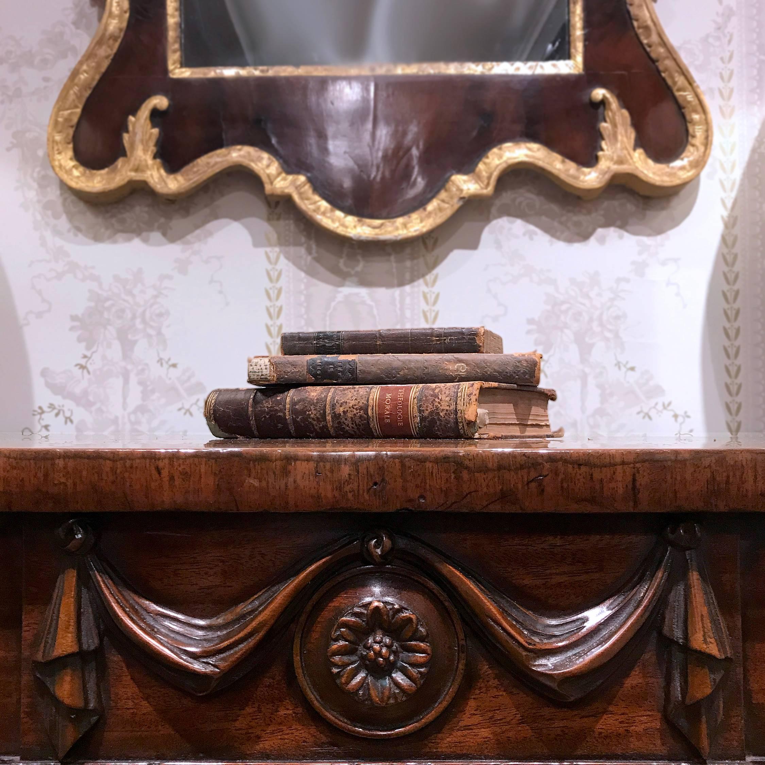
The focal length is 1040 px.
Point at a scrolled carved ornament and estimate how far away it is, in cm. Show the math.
Pixel: (386, 632)
Endpoints: (38, 638), (724, 632)
Size in pixels = sqrt((724 - 38)^2 + (638 - 632)^2) = 686 px
Physical size ≈ 43.2 cm
Depth = focal length * physical size / size in pixels = 1040 * 43.2 / 686 = 65.5 cm
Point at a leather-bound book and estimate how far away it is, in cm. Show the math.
Pixel: (378, 412)
Endpoints: (204, 412), (544, 409)
Size in pixels = sqrt((544 - 204)^2 + (412 - 409)^2) = 340 px
Physical size ≈ 24.3 cm
Depth = focal length * physical size / size in pixels = 1040 * 24.3 / 340 = 74.3 cm
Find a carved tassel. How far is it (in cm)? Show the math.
Pixel: (69, 650)
Endpoints: (60, 758), (73, 522)
Size in pixels = sqrt((73 - 60)^2 + (758 - 522)^2) = 236 px
Physical size ≈ 15.0 cm
Depth = focal length * physical size / size in pixels = 1040 * 15.0 / 236 = 66.1 cm
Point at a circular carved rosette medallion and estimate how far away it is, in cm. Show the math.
Pixel: (379, 652)
Endpoints: (350, 731), (410, 569)
Size in pixels = sqrt((410 - 350)^2 + (731 - 569)^2) = 173 px
Physical size ≈ 10.9 cm
Depth = focal length * physical size / size in pixels = 1040 * 10.9 / 173 = 65.5 cm
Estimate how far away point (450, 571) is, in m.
0.651
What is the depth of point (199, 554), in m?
0.673
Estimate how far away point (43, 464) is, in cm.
65.2
